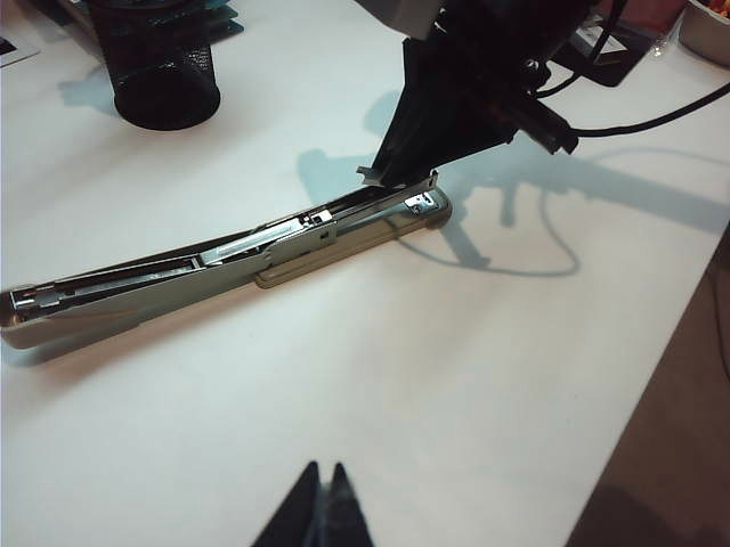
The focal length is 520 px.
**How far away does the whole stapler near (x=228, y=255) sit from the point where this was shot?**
Approximately 31.1cm.

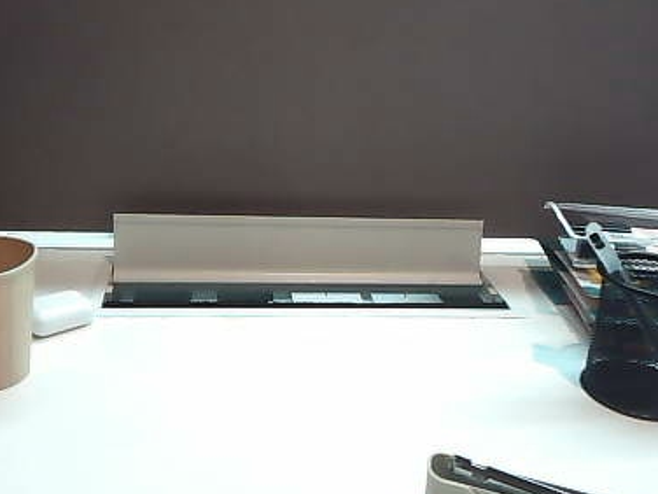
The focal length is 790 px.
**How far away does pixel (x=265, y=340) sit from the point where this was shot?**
Approximately 65.3cm.

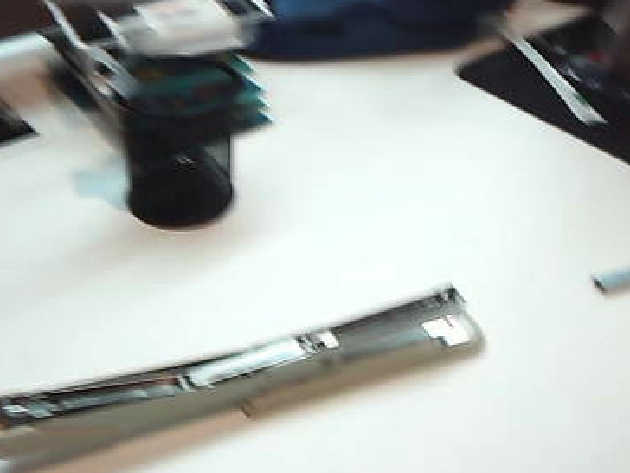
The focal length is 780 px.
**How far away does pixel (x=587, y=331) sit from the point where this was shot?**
Approximately 51.5cm.

